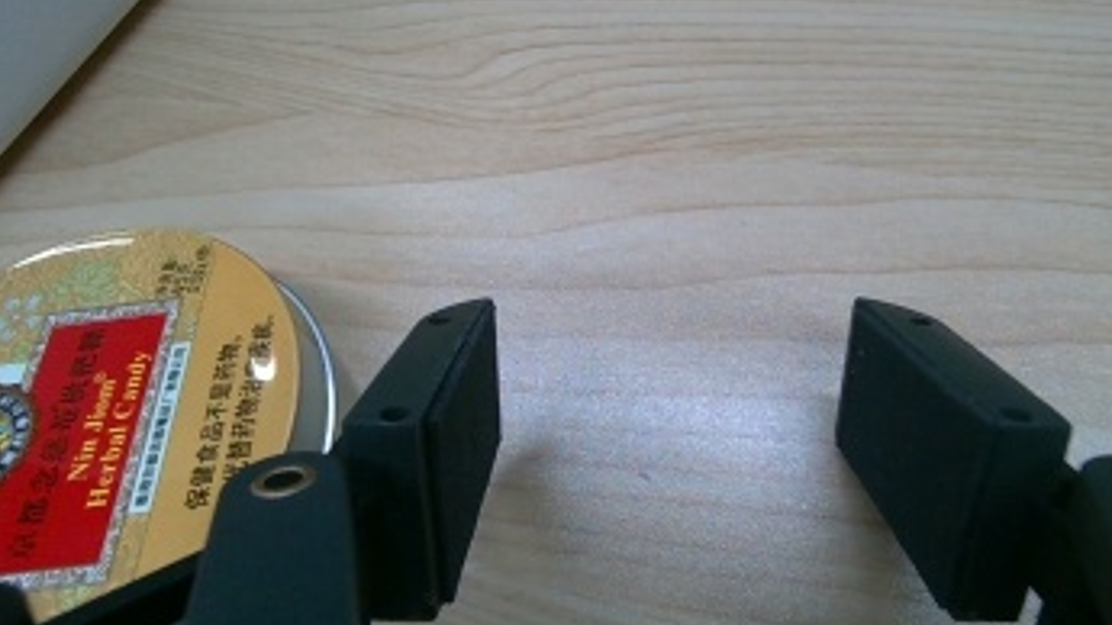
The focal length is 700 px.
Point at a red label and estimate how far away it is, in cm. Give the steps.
Position in the image: (43, 529)
Endpoints: (28, 571), (119, 319)
Size in pixels = sqrt((119 - 28)^2 + (571 - 319)^2) = 268 px
Physical size: about 3.6 cm
Depth = focal length * physical size / size in pixels = 700 * 3.6 / 268 = 9.4 cm
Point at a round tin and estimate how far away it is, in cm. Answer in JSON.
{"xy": [133, 375], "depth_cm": 10.0}
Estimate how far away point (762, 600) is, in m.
0.099
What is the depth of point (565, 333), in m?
0.124
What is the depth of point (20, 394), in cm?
10.0
